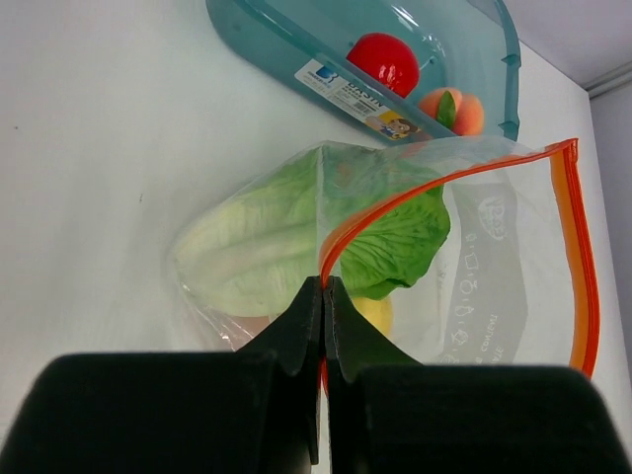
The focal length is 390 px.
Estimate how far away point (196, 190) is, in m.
0.30
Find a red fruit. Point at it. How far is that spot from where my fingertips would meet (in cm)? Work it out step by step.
Where the fingertips would meet: at (323, 287), depth ≈ 14.9 cm
Red fruit: at (378, 53), depth ≈ 34.5 cm
Forward = object depth - fingertip depth = 34.5 - 14.9 = 19.6 cm
Right of the fingertips ≈ 5.1 cm
Down from the fingertips ≈ -18.5 cm
Total distance = sqrt(forward^2 + right^2 + down^2) = sqrt(19.6^2 + 5.1^2 + (-18.5)^2) = 27.4 cm
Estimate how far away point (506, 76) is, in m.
0.45
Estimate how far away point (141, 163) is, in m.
0.28
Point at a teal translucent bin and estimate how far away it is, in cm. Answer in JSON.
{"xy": [464, 43], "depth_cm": 49.0}
